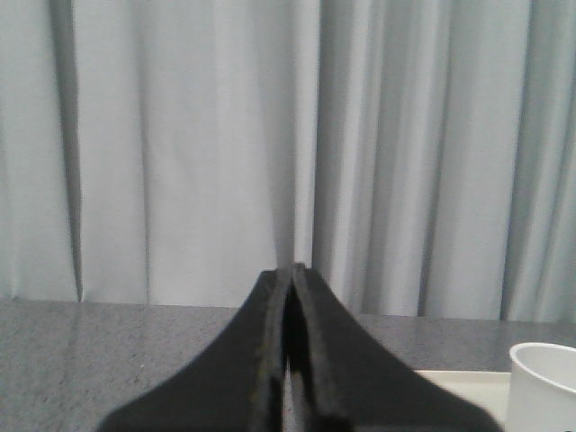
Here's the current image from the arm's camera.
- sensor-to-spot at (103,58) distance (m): 0.570
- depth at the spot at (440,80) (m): 0.665
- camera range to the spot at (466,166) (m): 0.694
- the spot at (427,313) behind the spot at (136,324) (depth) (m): 0.173
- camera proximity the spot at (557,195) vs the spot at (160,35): spot at (160,35)
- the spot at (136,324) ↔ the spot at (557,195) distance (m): 0.659
